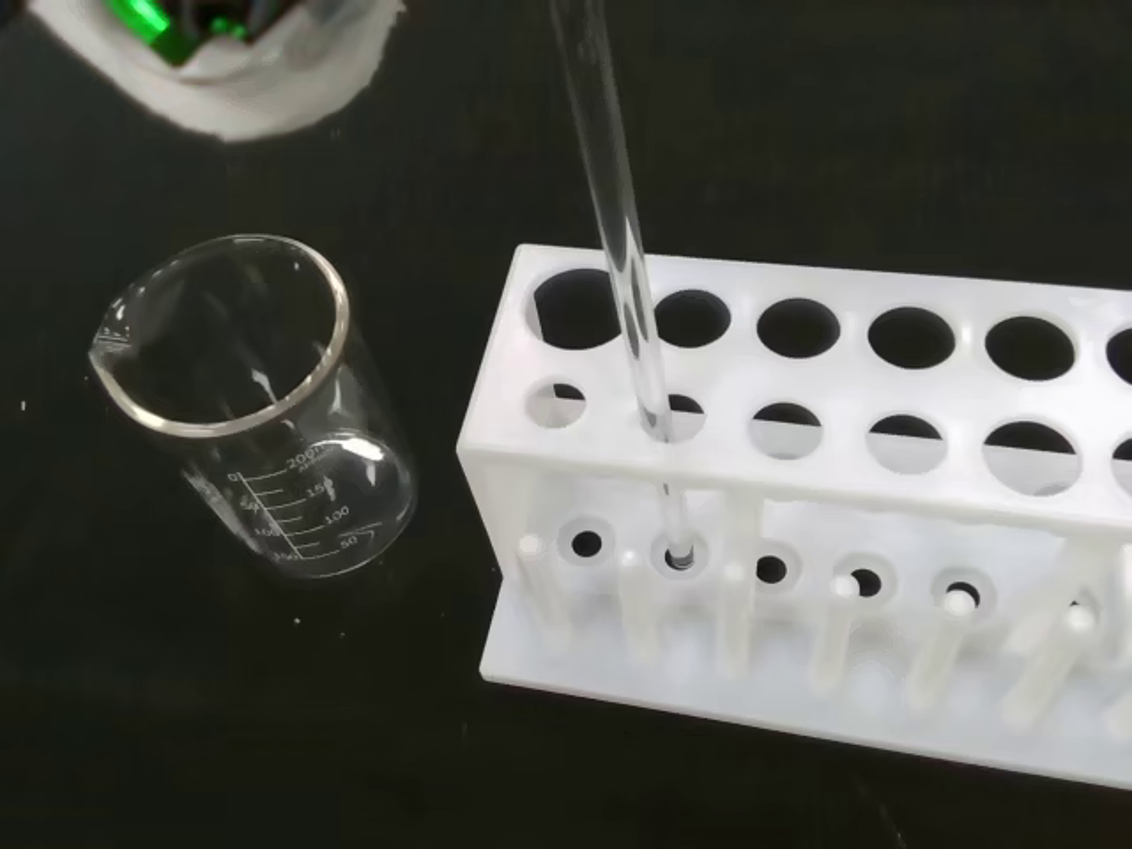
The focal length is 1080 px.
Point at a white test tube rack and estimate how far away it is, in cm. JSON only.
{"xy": [917, 593], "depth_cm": 32.7}
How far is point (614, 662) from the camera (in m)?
0.33
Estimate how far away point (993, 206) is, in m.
0.41
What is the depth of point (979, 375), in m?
0.27
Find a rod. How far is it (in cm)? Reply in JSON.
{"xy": [607, 131], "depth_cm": 19.8}
